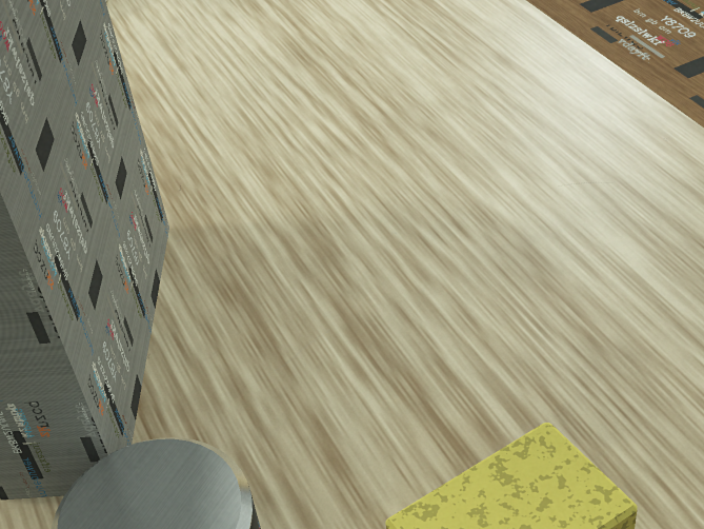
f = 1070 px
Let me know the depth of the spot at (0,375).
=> 44.0 centimeters
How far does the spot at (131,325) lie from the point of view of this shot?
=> 53.1 centimeters
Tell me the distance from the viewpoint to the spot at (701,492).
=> 46.5 centimeters
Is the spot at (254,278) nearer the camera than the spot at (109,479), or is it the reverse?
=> the spot at (109,479)
